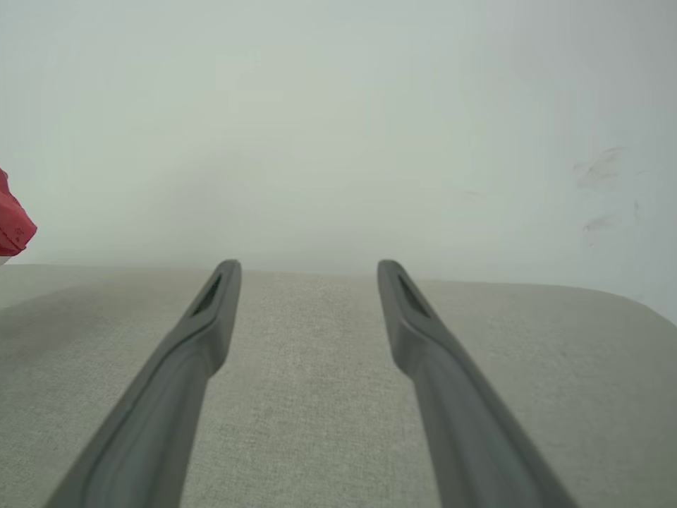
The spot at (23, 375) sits 0.295 m from the camera.
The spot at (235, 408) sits 0.273 m from the camera.
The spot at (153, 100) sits 0.549 m from the camera.
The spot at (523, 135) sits 0.539 m from the camera.
